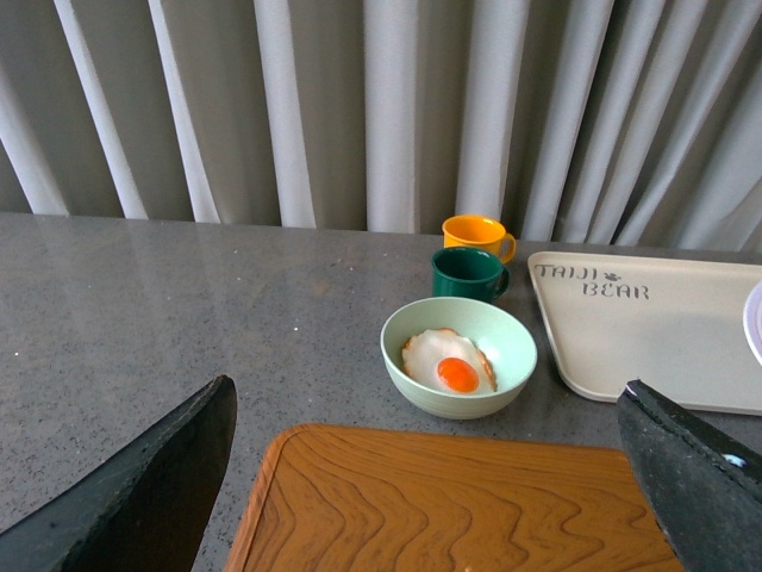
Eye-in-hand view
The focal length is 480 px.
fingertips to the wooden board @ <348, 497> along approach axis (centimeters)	12.9
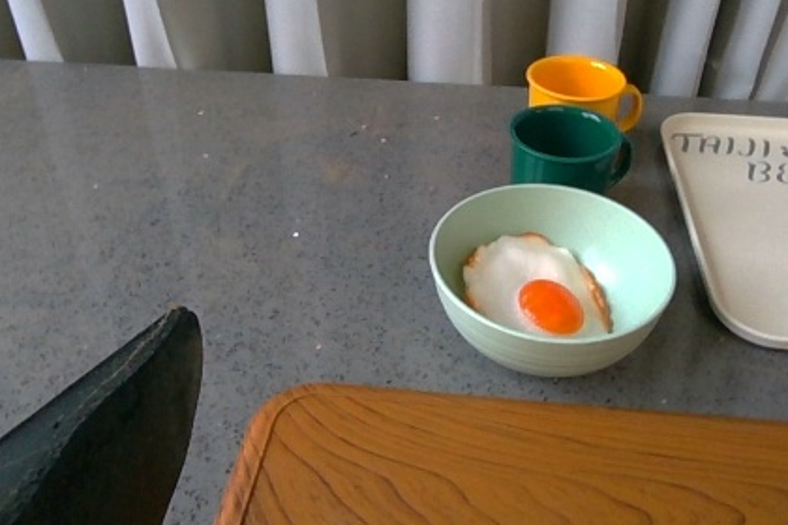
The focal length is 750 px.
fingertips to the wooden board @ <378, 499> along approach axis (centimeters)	12.9
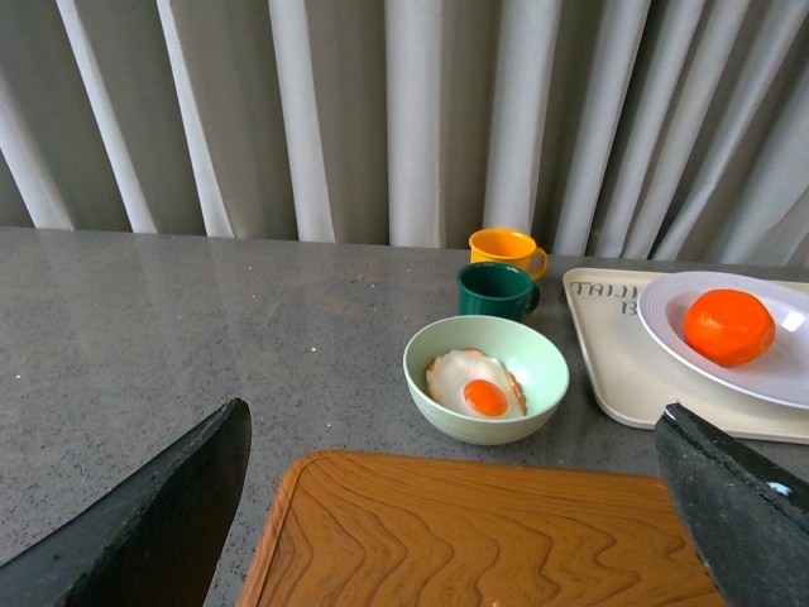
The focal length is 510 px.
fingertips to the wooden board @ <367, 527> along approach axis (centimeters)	13.0
